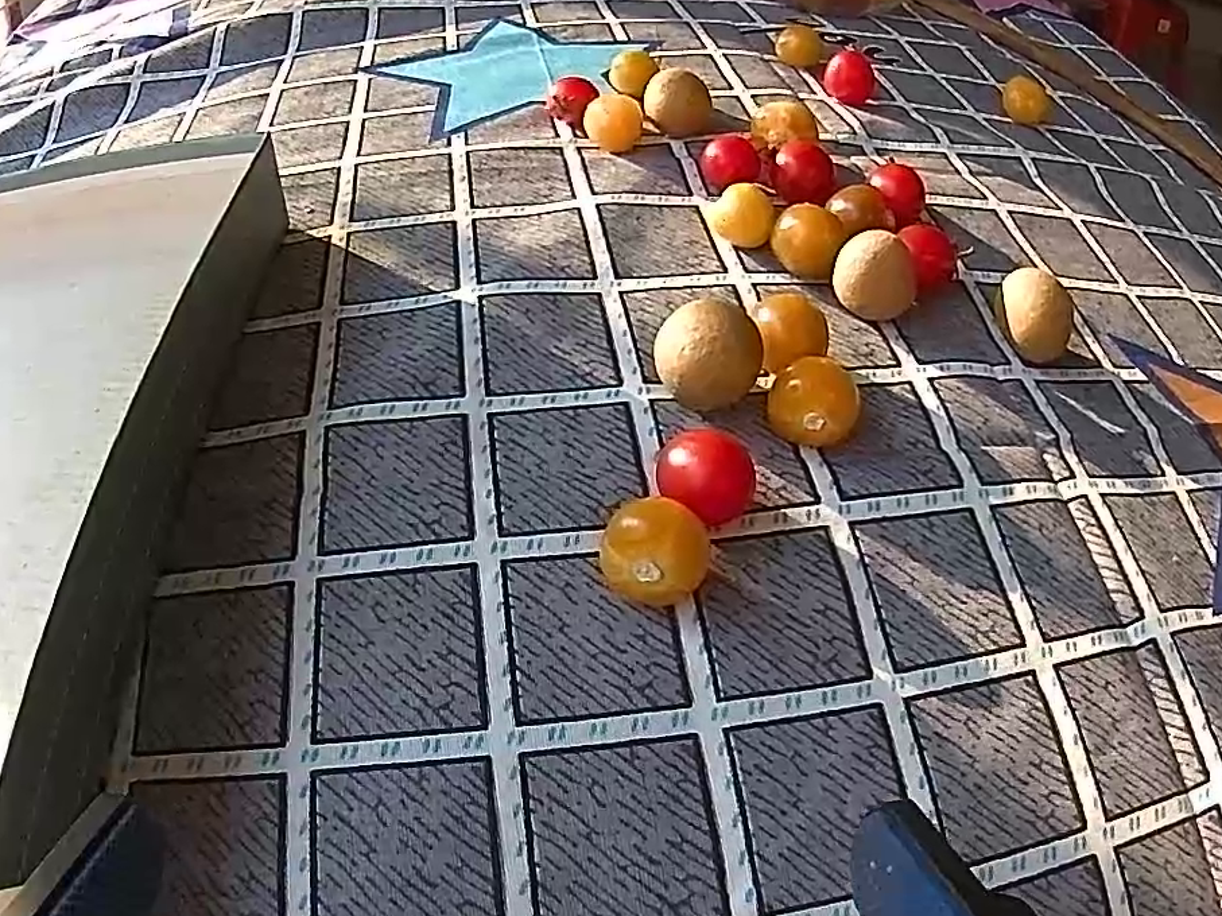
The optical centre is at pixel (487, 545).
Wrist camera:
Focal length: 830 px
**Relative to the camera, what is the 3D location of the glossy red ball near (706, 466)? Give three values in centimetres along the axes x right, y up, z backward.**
[4.2, 2.0, -16.5]

